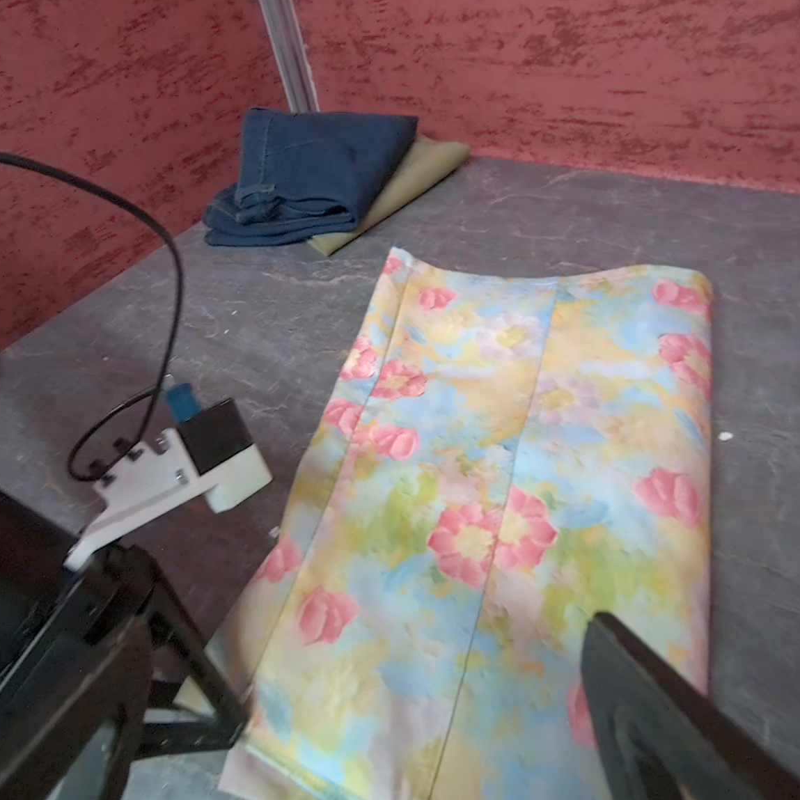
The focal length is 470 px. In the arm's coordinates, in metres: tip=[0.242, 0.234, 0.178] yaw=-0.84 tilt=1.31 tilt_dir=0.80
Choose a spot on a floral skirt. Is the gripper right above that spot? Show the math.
Floral skirt: pixel (496, 505)
Where the gripper would land: (449, 792)
Offset right in the picture: about 0.043 m
Offset up in the picture: about 0.120 m
Picture right, in the arm's axes = (cos(yaw), sin(yaw)) = (cos(-0.84), sin(-0.84)) = (0.667, -0.745)
Picture up, in the arm's axes = (-sin(yaw), cos(yaw)) = (0.745, 0.667)
Move = offset right * picture right + offset up * picture up = 0.043 * (0.667, -0.745) + 0.120 * (0.745, 0.667) = (0.118, 0.048) m
Goal = tip + move = (0.242, 0.234) + (0.118, 0.048) = (0.360, 0.282) m
Distance to move = sqrt(0.118^2 + 0.048^2) = 0.127 m
Lined up (within 0.02 m)? 0.127 >= 0.02, so no
